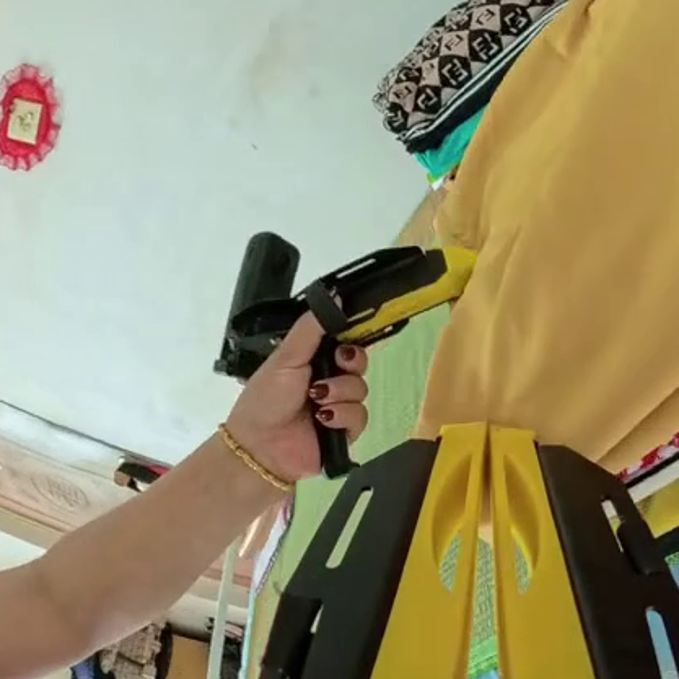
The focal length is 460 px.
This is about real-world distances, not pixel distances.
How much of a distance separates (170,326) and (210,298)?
18.2 cm

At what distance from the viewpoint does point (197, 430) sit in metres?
1.671

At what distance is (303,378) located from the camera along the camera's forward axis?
1.035 ft

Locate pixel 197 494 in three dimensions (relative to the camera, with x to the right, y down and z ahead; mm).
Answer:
(-108, 106, 324)

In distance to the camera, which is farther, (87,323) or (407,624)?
(87,323)

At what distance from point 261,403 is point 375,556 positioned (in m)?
0.253

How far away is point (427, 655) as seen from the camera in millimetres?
57

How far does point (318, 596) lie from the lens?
7.2 cm

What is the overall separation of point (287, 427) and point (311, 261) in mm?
995

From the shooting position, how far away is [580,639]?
5.2cm

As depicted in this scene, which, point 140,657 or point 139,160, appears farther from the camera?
point 140,657

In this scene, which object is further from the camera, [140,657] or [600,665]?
[140,657]

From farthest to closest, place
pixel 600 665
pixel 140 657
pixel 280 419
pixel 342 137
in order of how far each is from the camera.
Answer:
1. pixel 140 657
2. pixel 342 137
3. pixel 280 419
4. pixel 600 665

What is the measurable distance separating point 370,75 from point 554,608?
3.785 feet

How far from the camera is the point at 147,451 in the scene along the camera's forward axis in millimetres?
1777

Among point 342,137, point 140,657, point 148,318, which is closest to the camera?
point 342,137

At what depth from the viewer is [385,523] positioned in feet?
0.274

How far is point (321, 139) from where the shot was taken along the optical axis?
3.633 ft

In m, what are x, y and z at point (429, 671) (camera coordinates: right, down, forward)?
(0.011, 0.049, 0.055)

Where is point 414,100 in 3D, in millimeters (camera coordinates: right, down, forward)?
(75, -305, 549)

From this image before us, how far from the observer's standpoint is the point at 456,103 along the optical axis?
523 mm

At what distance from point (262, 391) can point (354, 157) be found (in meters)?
0.935

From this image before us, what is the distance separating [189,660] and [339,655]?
125.40 inches
